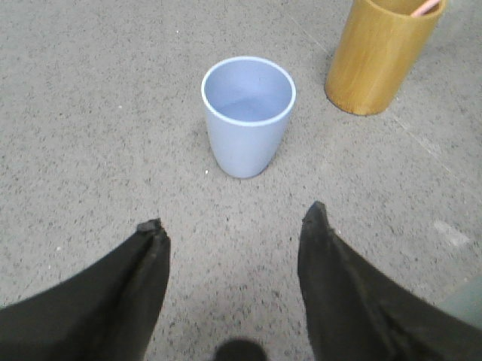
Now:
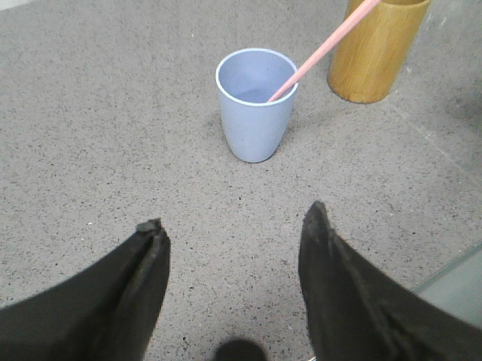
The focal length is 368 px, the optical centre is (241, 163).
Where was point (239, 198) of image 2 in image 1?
[227, 219]
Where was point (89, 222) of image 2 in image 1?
[58, 247]
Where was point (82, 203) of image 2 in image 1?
[50, 224]
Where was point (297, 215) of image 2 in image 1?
[290, 239]
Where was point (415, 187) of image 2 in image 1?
[417, 208]
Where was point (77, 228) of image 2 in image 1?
[43, 254]
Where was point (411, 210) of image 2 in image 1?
[414, 234]
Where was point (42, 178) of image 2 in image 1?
[5, 195]
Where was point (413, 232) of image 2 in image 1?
[416, 260]
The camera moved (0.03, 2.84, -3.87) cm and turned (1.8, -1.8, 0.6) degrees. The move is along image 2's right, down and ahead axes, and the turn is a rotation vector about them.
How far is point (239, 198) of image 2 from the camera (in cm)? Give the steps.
In image 1: (227, 219)
Lens distortion: small
With the camera's turn undone = (227, 219) rotated by (-1.8, 1.8, -0.6) degrees = (239, 231)
Disparity in y = 231 - 198 = 33 px
Pixels from centre = 231 - 163 = 68 px
Depth = (focal length * move down - pixels from centre * move ahead) / disparity = (368 * 2.84 - 68 * (-3.87)) / 33 = (1045.12 - (-263.16)) / 33 = 1308.28 / 33 = 39.6 cm
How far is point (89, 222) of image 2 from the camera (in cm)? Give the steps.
In image 1: (58, 247)
Lens distortion: small
With the camera's turn undone = (58, 247) rotated by (-1.8, 1.8, -0.6) degrees = (72, 260)
Disparity in y = 260 - 222 = 38 px
Pixels from centre = 260 - 163 = 97 px
Depth = (focal length * move down - pixels from centre * move ahead) / disparity = (368 * 2.84 - 97 * (-3.87)) / 38 = (1045.12 - (-375.39)) / 38 = 1420.51 / 38 = 37.4 cm
